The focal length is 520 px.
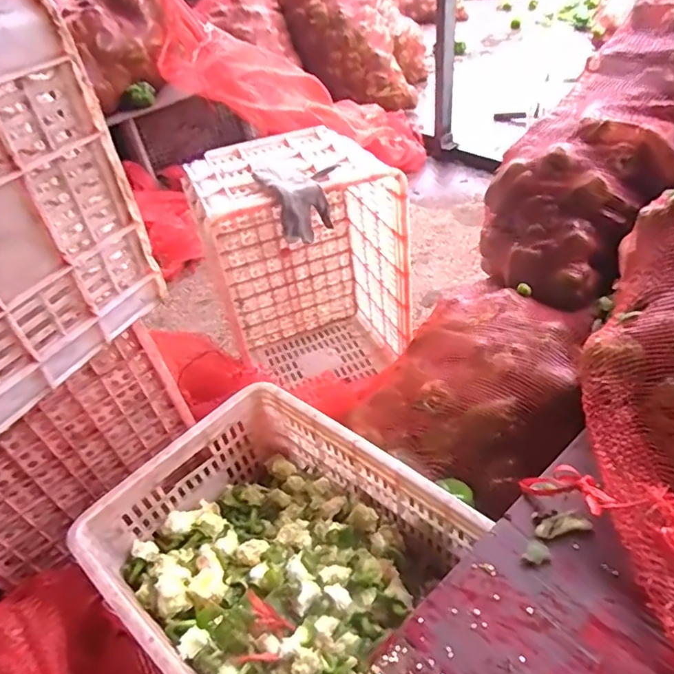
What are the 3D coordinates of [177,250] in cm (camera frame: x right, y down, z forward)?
(-48.3, -26.0, 162.9)

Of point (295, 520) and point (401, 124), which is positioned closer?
point (295, 520)

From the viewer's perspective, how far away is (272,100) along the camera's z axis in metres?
1.852

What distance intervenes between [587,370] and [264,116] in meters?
1.566

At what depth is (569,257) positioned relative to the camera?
826mm

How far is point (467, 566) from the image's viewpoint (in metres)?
0.517

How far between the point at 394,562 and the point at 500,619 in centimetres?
27.7

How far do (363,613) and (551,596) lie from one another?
0.883 ft

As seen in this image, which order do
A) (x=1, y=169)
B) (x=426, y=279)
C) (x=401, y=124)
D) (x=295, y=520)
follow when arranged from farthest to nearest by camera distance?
1. (x=401, y=124)
2. (x=426, y=279)
3. (x=295, y=520)
4. (x=1, y=169)

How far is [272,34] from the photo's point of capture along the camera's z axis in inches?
82.26

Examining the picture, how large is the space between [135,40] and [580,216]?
1.465 meters

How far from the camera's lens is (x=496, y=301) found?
86.4 cm

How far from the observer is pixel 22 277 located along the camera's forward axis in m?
0.504

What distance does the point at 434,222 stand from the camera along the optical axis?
1.633m

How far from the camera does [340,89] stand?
2250 mm

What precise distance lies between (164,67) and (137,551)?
150.1cm

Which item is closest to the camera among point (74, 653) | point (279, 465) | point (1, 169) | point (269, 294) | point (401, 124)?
point (1, 169)

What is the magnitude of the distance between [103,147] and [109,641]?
0.588 meters

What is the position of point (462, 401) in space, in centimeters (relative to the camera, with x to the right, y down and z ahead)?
(19.7, 10.2, 79.4)

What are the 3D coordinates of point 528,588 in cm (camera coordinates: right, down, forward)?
(19.1, 25.1, 49.1)

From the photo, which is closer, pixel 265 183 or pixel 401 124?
pixel 265 183

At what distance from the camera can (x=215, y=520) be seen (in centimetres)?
78.4

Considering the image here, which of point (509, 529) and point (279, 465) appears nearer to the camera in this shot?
point (509, 529)
